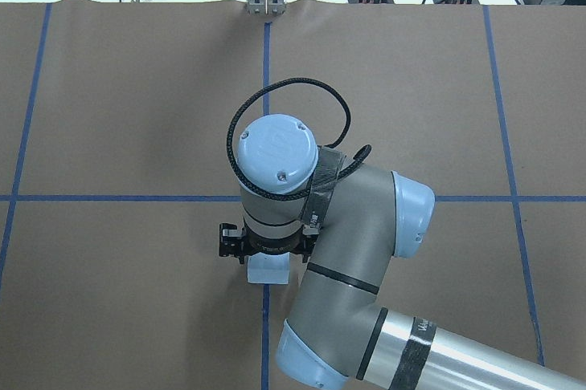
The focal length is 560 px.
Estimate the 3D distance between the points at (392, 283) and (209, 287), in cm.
27.8
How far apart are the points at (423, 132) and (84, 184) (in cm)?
56.4
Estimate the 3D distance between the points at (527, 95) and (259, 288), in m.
0.582
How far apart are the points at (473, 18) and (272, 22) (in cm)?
36.9
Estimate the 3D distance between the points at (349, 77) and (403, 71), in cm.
9.7
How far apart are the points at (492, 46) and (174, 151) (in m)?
0.603
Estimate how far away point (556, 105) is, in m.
0.971
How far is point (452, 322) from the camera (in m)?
0.830
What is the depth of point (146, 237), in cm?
87.3
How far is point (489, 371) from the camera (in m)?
0.499
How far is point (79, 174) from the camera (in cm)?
90.9
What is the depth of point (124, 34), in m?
1.019
